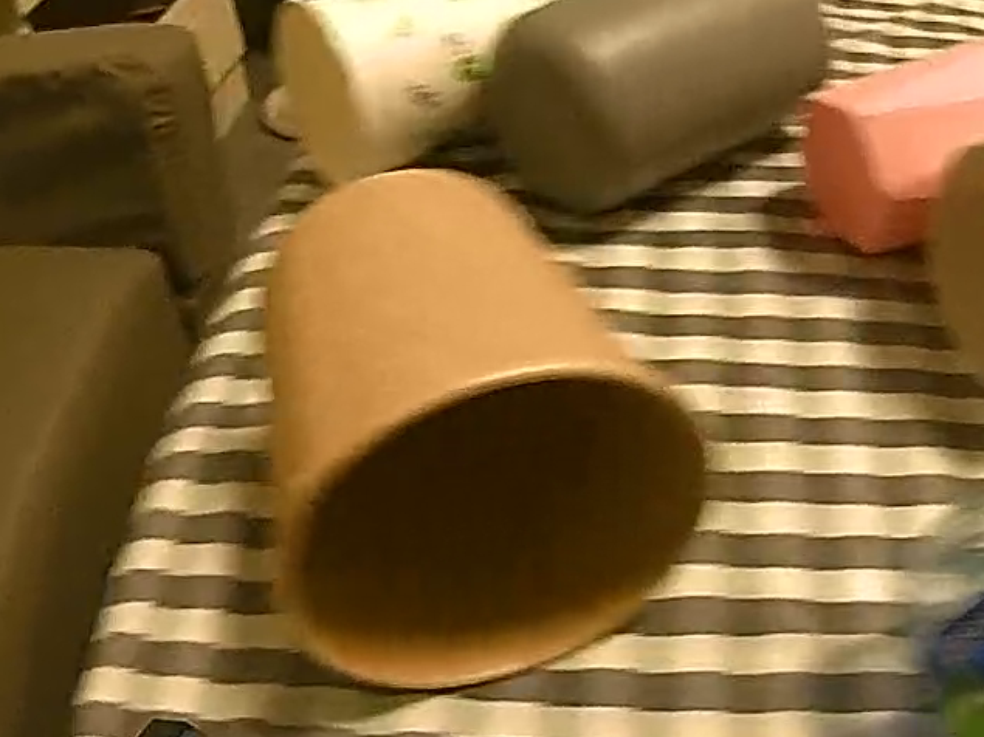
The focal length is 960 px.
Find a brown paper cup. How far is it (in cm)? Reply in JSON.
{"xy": [485, 482], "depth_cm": 22.7}
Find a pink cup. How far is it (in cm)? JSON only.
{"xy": [880, 140], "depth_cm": 25.1}
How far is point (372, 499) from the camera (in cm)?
21.1
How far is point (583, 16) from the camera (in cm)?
26.1
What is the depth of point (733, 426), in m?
0.247
